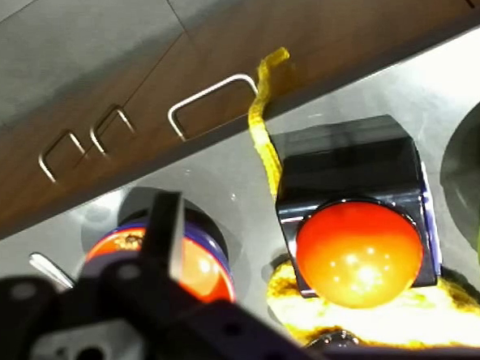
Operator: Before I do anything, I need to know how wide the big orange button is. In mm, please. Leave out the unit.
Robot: 92
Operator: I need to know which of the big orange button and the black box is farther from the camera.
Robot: black box
